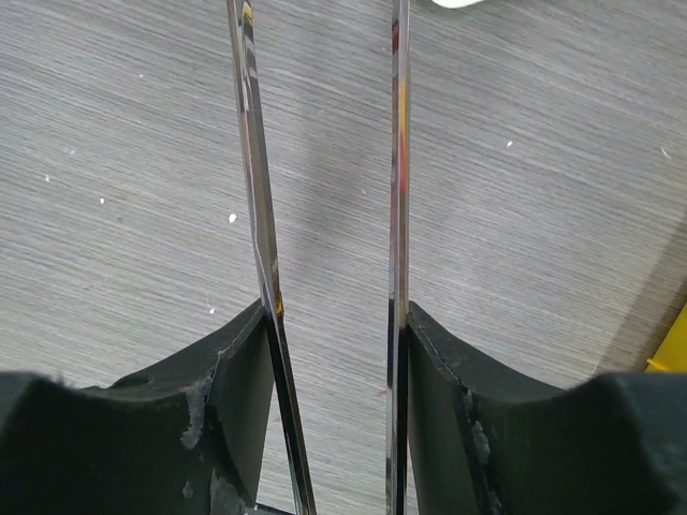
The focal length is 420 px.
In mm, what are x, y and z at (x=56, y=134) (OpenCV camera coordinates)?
(-172, -73, 247)

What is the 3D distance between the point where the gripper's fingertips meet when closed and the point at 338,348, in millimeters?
133

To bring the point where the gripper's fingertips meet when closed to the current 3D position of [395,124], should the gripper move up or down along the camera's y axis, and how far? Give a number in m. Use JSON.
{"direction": "up", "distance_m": 0.095}

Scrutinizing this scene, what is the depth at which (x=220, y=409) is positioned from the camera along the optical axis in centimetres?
7.8

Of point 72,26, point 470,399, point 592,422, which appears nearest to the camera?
point 592,422

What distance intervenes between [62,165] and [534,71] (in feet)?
0.936

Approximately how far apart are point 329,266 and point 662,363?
0.221m

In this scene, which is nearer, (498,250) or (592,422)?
(592,422)

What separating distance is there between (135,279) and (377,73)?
0.195 metres

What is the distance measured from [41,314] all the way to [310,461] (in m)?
0.204

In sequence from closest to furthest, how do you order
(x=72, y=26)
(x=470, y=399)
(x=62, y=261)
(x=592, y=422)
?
1. (x=592, y=422)
2. (x=470, y=399)
3. (x=72, y=26)
4. (x=62, y=261)

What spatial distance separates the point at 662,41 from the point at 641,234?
0.368ft

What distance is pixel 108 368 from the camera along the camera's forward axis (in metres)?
0.277

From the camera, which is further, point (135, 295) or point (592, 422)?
point (135, 295)

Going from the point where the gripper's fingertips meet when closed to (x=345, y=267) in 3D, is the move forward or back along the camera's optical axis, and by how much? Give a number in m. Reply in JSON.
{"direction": "forward", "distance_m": 0.115}

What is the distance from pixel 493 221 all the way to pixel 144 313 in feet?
0.752

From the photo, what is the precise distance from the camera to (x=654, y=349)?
27.7cm

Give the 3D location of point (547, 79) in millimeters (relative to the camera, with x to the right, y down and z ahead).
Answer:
(118, -104, 243)

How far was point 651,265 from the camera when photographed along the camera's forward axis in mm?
266

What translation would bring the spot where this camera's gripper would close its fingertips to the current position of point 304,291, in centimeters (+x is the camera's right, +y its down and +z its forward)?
(-2.3, 0.4, 11.8)

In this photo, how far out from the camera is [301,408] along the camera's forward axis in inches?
11.18

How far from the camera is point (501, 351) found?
0.277m

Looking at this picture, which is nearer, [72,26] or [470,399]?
[470,399]

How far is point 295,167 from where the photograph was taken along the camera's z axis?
0.252m

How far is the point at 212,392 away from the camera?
0.242 feet

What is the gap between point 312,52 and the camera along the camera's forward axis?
240 millimetres

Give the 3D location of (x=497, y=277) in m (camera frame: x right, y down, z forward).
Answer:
(0.097, 0.013, 0.267)
